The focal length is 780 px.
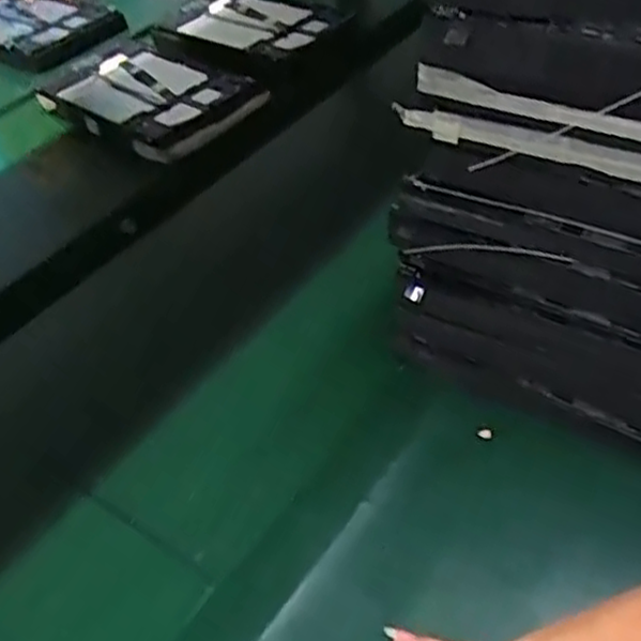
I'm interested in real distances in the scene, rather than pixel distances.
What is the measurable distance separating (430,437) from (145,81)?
570mm

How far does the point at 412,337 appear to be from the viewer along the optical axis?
531 mm

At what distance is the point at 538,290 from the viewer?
447 millimetres

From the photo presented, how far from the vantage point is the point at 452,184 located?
45.7cm

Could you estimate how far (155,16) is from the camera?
1.029 m

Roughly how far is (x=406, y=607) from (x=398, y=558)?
29mm

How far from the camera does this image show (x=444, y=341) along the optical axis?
51.9 cm

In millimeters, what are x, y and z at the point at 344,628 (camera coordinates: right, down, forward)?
(13, 167, 435)

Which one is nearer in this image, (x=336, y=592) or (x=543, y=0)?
(x=543, y=0)

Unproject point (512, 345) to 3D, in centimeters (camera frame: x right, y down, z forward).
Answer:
(12.0, 1.5, 49.0)

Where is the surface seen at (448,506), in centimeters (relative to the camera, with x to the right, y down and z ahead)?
(7.9, 11.4, 48.6)

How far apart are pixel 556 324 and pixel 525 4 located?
187 mm

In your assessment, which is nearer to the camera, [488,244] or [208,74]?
[488,244]

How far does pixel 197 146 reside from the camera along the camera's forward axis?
0.801 meters

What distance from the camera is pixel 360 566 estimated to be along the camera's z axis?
0.459 m

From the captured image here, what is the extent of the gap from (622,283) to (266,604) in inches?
11.19

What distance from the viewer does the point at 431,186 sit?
1.518 ft

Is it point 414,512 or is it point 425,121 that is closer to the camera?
point 425,121

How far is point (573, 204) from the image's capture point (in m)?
0.416

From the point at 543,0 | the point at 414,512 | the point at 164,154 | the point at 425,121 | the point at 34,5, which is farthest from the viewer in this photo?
the point at 34,5

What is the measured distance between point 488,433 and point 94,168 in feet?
1.680

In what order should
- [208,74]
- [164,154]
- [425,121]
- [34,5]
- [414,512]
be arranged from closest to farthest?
[425,121]
[414,512]
[164,154]
[208,74]
[34,5]

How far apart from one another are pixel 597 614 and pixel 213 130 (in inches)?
24.26
